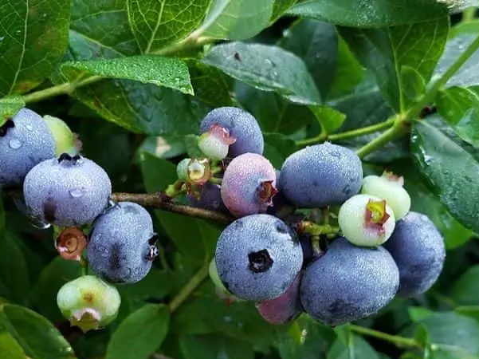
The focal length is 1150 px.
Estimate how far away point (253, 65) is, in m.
0.225
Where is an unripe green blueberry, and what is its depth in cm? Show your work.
Position in the image: (88, 302)
Edges: (56, 297), (118, 307)
Apparent span = √((118 − 56)² + (307 − 297)²) = 63 px
Physical span ≈ 1.0 cm
Depth = focal length × physical span / apparent span = 1150 × 1.0 / 63 = 18.3 cm
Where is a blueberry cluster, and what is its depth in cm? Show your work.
Position in the image: (307, 229)
Edges: (180, 162), (426, 289)
Apparent span = √((426 − 180)² + (289 − 162)²) = 277 px
Physical span ≈ 4.5 cm
Depth = focal length × physical span / apparent span = 1150 × 4.5 / 277 = 18.7 cm
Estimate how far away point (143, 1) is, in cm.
19.7
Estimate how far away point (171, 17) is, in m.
0.198
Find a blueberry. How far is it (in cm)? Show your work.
Position in the image: (348, 283)
Edges: (300, 301), (396, 266)
Apparent span = √((396 − 300)² + (301 − 266)²) = 102 px
Physical span ≈ 1.6 cm
Depth = focal length × physical span / apparent span = 1150 × 1.6 / 102 = 18.0 cm
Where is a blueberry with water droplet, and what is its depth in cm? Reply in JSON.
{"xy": [8, 151], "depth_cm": 17.6}
